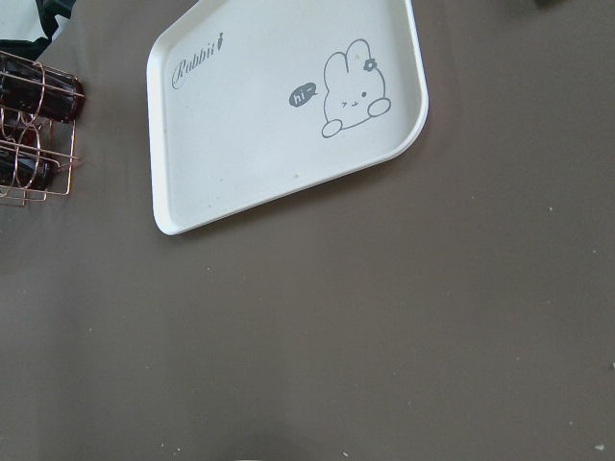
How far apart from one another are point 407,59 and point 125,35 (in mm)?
420

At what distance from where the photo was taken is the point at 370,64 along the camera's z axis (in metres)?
0.316

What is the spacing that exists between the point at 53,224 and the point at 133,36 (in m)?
0.309

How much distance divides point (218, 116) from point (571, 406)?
35.6 centimetres

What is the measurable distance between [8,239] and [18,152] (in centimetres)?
25.1

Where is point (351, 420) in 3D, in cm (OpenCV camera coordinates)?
(2.9, 13.2, 30.7)

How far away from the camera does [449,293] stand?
269 millimetres

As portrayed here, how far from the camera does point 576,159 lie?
231mm

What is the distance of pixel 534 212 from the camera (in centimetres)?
24.2

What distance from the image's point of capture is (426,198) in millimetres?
283

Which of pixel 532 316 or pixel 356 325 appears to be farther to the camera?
pixel 356 325

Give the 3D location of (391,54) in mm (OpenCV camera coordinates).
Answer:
(57, -120, 306)

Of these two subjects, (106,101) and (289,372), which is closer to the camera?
(289,372)

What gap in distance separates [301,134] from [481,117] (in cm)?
14.1

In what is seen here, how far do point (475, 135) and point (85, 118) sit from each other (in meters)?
0.550

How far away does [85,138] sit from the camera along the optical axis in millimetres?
614

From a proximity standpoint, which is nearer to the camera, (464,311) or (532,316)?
(532,316)

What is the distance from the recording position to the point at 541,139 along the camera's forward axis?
24.2 cm

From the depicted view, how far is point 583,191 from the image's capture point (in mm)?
227

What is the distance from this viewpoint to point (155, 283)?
1.559ft

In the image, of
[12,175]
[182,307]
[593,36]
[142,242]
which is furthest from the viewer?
[12,175]

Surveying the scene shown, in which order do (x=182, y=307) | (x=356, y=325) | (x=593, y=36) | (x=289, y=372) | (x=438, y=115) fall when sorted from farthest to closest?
(x=182, y=307) > (x=289, y=372) > (x=356, y=325) > (x=438, y=115) > (x=593, y=36)

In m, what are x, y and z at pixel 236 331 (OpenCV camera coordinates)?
(-0.063, 0.090, 0.388)
